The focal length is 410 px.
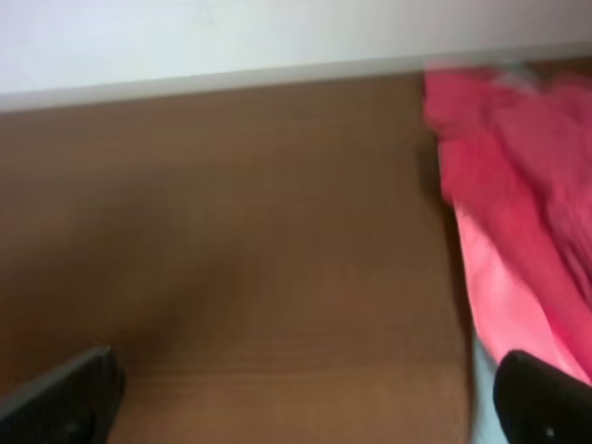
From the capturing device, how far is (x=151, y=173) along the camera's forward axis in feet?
1.60

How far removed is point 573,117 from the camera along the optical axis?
388 millimetres

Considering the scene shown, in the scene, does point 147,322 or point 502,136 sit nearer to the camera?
point 147,322

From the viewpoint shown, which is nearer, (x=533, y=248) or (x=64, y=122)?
(x=533, y=248)

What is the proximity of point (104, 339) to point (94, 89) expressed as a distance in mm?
385

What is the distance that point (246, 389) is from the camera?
0.33 m

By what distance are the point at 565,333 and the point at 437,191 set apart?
19.0 centimetres

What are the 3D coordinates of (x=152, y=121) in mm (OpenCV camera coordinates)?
(-193, -136, 551)

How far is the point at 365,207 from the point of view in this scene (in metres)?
0.43

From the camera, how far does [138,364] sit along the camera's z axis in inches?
13.67

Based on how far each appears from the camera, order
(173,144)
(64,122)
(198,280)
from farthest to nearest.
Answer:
(64,122), (173,144), (198,280)

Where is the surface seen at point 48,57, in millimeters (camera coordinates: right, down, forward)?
(-328, -219, 542)

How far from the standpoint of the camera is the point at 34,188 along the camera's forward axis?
48.9cm

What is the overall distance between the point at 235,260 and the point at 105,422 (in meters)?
0.31

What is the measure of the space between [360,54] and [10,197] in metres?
0.48

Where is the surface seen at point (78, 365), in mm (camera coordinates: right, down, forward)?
(-43, 28, 81)

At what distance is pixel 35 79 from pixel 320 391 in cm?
55.8

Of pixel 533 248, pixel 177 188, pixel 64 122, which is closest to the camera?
pixel 533 248

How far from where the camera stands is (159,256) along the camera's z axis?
1.356 feet

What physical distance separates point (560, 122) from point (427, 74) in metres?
0.22

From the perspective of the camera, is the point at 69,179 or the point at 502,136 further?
the point at 69,179

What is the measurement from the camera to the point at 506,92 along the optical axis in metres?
0.51

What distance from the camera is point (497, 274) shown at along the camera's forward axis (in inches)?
13.37
